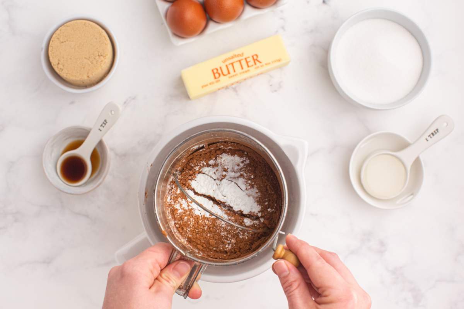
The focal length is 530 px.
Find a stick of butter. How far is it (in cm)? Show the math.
Location: (234, 66)
Edges: (185, 85), (285, 48)
Size in pixels = sqrt((285 - 185)^2 + (85 - 48)^2) = 107 px
True size ≈ 11.6 cm
Distance from the camera = focal length * true size / size in pixels = 530 * 11.6 / 107 = 57.5 cm
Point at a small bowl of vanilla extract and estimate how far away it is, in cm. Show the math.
Location: (76, 167)
Edges: (48, 141), (102, 181)
Size in pixels = sqrt((102 - 48)^2 + (181 - 141)^2) = 67 px
True size ≈ 7.5 cm
Distance from the camera = focal length * true size / size in pixels = 530 * 7.5 / 67 = 59.3 cm
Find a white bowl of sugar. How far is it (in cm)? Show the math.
Location: (379, 59)
Edges: (329, 51), (430, 68)
Size in pixels = sqrt((430 - 329)^2 + (68 - 51)^2) = 102 px
True size ≈ 11.6 cm
Distance from the camera = focal length * true size / size in pixels = 530 * 11.6 / 102 = 60.3 cm
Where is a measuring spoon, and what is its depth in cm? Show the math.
Location: (399, 163)
Edges: (365, 190), (451, 118)
Size in pixels = sqrt((451 - 365)^2 + (190 - 118)^2) = 112 px
True size ≈ 12.5 cm
Distance from the camera = focal length * true size / size in pixels = 530 * 12.5 / 112 = 59.2 cm
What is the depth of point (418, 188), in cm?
59.8
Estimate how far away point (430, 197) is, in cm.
61.5
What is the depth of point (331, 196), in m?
0.604
